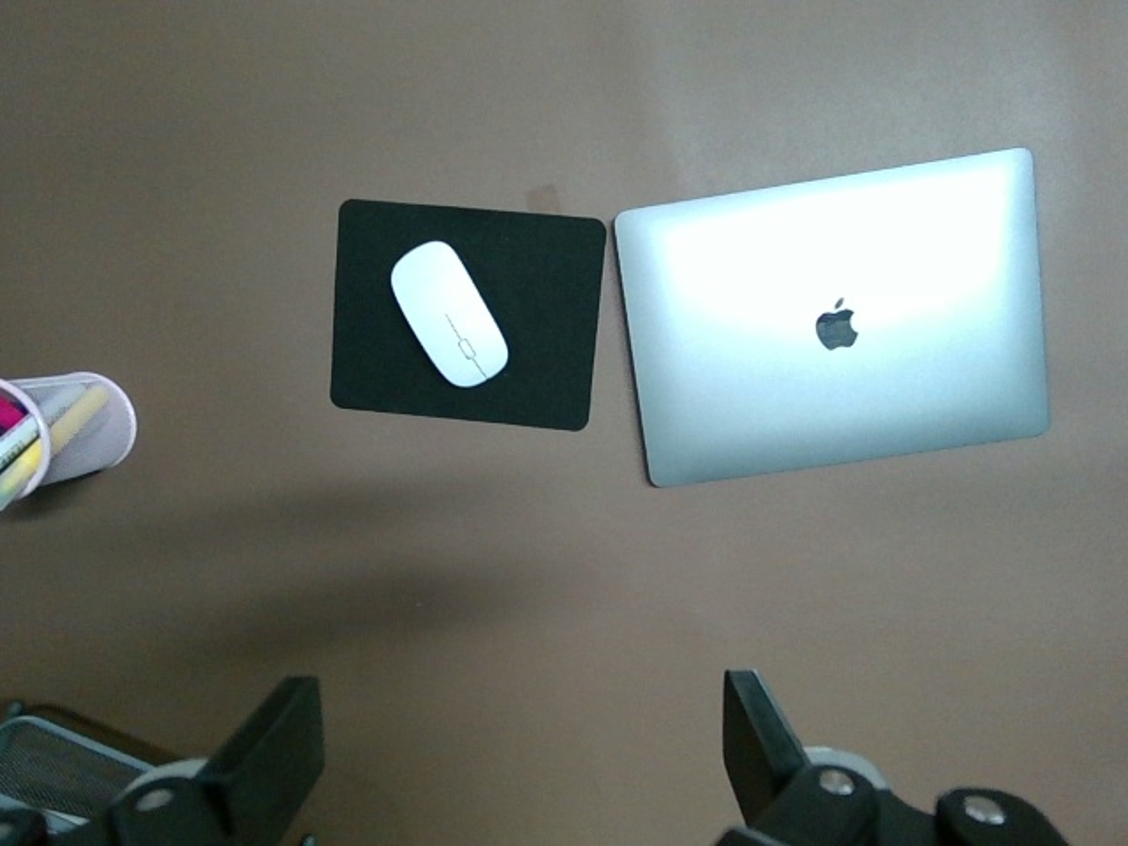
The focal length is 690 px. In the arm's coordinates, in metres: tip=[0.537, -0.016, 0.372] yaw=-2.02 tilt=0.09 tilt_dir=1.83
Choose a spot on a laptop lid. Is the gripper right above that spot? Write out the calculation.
Laptop lid: pixel (848, 318)
Where the gripper would land: (590, 438)
Error right in the image ≈ 0.193 m
Error up in the image ≈ 0.090 m
Image right, in the arm's axes = (cos(yaw), sin(yaw)) = (cos(-2.02), sin(-2.02)) = (-0.434, -0.901)
Image up, in the arm's axes = (-sin(yaw), cos(yaw)) = (0.901, -0.434)
Move = error right × image right + error up × image up = 0.193 × (-0.434, -0.901) + 0.090 × (0.901, -0.434) = (-0.003, -0.213) m
Goal = tip + move = (0.537, -0.016) + (-0.003, -0.213) = (0.534, -0.229) m
Length of the move = √((-0.003)² + (-0.213)²) = 0.213 m
Lined up (within 0.02 m)? 0.213 ≥ 0.02, so no
